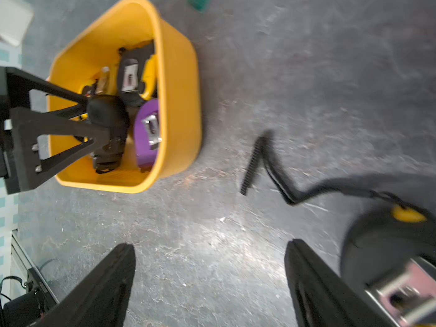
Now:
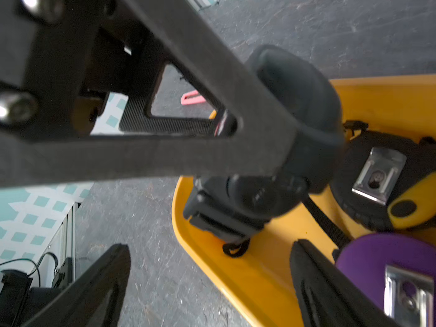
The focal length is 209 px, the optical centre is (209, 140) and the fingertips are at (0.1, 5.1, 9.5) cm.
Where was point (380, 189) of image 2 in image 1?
[132, 85]
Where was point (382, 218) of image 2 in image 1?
[139, 99]
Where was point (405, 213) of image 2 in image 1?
[144, 90]
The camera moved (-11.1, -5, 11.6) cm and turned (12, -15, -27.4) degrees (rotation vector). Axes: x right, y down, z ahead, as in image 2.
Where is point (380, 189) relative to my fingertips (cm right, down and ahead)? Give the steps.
Same point in image 1: (132, 85)
Lens distortion: small
With the camera's turn undone = (132, 85) rotated by (-12, 15, 27.4) degrees = (211, 116)
Shift in x = 211 - 380 = -169 px
Pixels from centre = 211 - 209 = 2 px
Depth = (focal length · move right - pixels from centre · move ahead) / shift = (209 · (-11.1) - 2 · 11.6) / (-169) = (-2319.9 - 23.2) / (-169) = -2343.1 / (-169) = 13.9 cm
Right of the camera ≈ 11.4 cm
Down from the camera ≈ 3.0 cm
Offset = (right, down, depth) - fingertips = (11.4, 3.0, 13.9) - (0.1, 5.1, 9.5) = (11.3, -2.1, 4.4) cm
If I closed now, would that point be between the fingertips? no
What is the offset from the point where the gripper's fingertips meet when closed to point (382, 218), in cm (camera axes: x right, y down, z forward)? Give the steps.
Same point in image 1: (139, 99)
Lens distortion: small
With the camera's turn undone = (139, 99) rotated by (-12, 15, 27.4) degrees = (210, 129)
Shift in x = 210 - 382 = -172 px
Pixels from centre = 210 - 209 = 1 px
Depth = (focal length · move right - pixels from centre · move ahead) / shift = (209 · (-11.1) - 1 · 11.6) / (-172) = (-2319.9 - 11.6) / (-172) = -2331.5 / (-172) = 13.6 cm
Right of the camera ≈ 11.3 cm
Down from the camera ≈ 4.7 cm
Offset = (right, down, depth) - fingertips = (11.3, 4.7, 13.6) - (0.1, 5.1, 9.5) = (11.2, -0.4, 4.1) cm
If I closed now, would that point be between the fingertips? no
